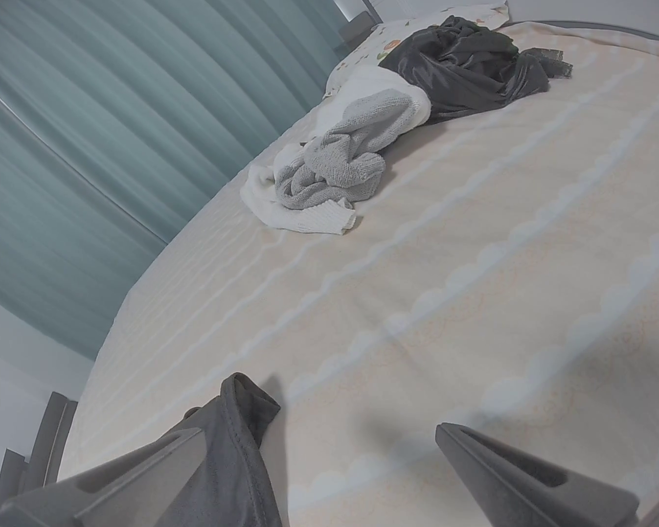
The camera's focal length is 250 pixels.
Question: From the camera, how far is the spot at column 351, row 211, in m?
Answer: 0.269 meters

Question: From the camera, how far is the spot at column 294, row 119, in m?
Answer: 1.394 meters

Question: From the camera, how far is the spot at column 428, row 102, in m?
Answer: 0.275 meters

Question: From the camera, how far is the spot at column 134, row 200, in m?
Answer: 1.326 meters

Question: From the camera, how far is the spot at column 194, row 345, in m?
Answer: 0.325 meters

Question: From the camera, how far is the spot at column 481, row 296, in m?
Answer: 0.148 meters

